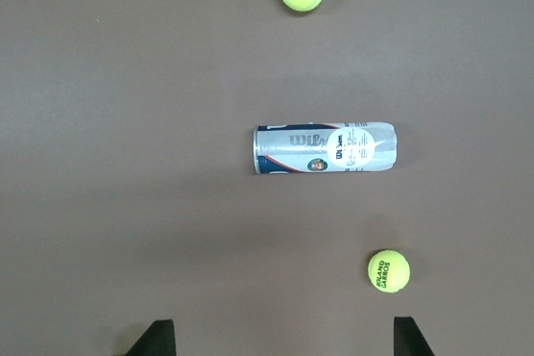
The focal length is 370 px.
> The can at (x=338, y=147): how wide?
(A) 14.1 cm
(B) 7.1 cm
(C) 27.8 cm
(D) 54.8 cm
B
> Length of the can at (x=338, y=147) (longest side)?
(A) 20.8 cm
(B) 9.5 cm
A
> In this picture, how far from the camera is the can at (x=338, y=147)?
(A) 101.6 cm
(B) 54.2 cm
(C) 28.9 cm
B
